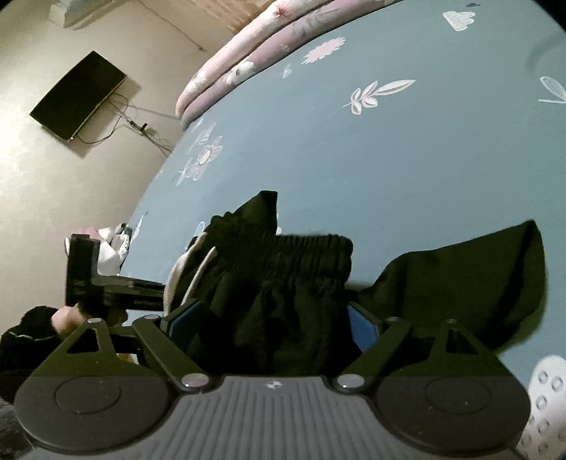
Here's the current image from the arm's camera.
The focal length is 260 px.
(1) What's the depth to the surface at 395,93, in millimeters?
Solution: 300
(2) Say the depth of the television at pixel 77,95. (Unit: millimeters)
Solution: 1299
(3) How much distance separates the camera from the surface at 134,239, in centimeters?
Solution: 94.0
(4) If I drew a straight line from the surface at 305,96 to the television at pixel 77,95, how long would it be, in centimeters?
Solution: 189.6
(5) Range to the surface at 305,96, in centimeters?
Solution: 49.0
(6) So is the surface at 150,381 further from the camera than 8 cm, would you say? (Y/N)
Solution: N
